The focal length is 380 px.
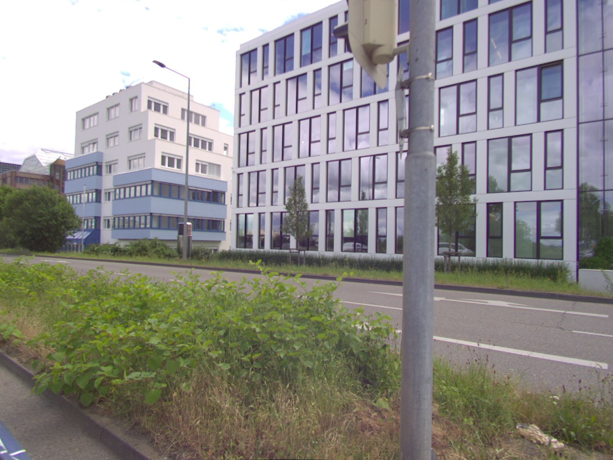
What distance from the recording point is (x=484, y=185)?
21.9 m

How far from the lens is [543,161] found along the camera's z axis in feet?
66.6

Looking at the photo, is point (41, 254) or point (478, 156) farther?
point (41, 254)

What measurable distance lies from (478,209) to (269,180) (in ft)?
53.0

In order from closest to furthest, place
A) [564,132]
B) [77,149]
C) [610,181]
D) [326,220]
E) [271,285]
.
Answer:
[271,285] → [564,132] → [610,181] → [326,220] → [77,149]

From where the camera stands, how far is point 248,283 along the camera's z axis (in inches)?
492

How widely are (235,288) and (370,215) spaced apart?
16.5 metres

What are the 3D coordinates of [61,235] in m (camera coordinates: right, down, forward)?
(-21.72, 0.45, 32.92)

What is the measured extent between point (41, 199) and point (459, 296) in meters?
35.2

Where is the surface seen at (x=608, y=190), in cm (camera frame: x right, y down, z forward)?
(1501, -191, 1970)

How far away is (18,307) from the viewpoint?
6.31 m

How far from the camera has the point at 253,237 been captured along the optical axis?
3222 centimetres

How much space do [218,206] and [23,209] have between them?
2283cm

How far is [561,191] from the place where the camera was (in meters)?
19.8

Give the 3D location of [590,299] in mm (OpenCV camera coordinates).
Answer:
(6388, 1521, 8896)

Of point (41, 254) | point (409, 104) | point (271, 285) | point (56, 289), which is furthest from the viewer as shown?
point (41, 254)

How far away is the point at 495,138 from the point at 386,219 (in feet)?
25.0

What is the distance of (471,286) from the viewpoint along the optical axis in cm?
1073

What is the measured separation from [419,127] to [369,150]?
24.5 m

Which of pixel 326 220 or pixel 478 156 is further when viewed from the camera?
pixel 326 220

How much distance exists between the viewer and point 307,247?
95.7ft

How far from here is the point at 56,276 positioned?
26.4ft

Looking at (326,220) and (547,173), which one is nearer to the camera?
(547,173)
